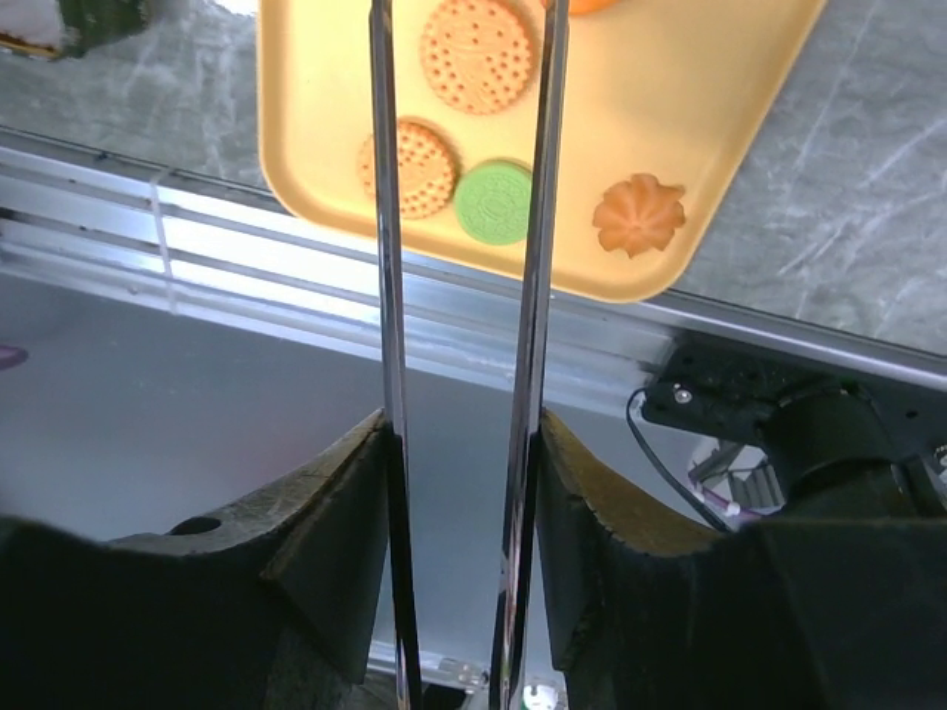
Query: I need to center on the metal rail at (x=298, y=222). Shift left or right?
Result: left
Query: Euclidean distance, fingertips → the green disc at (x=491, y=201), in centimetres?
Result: 16.9
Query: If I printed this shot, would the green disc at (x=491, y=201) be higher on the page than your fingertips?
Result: yes
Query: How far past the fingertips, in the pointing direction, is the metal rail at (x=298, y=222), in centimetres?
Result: 17.9
